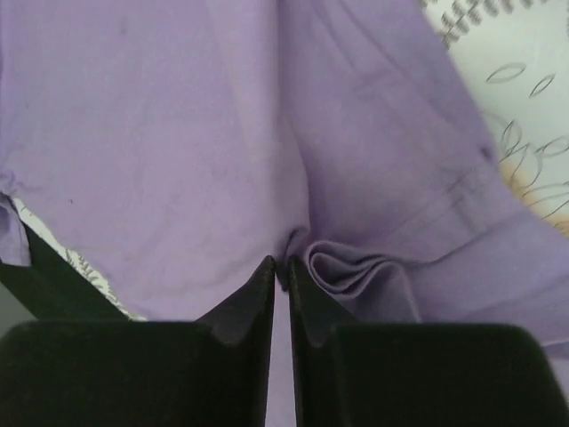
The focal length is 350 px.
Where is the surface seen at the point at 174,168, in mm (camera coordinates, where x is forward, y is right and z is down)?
(228, -72, -32)

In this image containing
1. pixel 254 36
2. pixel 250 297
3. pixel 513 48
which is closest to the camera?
pixel 250 297

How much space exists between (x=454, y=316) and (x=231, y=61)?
16.6 cm

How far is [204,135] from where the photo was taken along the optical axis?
0.209 meters

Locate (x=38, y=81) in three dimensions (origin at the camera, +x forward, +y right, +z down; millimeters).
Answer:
(264, -188, -104)

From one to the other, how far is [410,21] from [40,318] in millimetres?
452

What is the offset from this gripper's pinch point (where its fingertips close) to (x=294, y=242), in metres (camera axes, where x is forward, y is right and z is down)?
(0.020, 0.006, -0.007)

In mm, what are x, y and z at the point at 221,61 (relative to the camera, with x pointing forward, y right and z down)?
(186, -34, -83)

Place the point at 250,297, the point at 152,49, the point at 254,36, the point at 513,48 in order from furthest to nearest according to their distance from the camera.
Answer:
1. the point at 152,49
2. the point at 254,36
3. the point at 513,48
4. the point at 250,297

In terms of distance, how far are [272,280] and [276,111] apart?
0.084m

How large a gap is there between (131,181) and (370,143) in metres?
0.175

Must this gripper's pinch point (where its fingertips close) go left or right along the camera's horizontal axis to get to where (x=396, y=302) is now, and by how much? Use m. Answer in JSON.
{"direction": "right", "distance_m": 0.056}

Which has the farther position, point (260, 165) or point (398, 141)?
point (260, 165)

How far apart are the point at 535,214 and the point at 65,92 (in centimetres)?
30.1

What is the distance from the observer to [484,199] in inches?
5.75

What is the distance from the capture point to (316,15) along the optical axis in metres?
0.155

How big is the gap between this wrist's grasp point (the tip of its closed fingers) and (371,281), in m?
0.051

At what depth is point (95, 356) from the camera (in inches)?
1.27

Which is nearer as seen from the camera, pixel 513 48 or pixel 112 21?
pixel 513 48

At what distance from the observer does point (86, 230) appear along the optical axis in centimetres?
29.5

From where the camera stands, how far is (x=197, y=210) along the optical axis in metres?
0.230

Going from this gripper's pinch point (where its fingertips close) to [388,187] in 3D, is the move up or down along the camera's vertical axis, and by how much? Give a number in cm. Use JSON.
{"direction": "up", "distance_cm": 3.3}

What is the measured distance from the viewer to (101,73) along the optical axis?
0.231m

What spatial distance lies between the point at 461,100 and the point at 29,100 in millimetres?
311

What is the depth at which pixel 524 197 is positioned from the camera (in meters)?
0.144

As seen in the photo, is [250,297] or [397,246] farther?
[397,246]

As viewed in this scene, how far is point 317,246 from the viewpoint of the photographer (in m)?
0.173
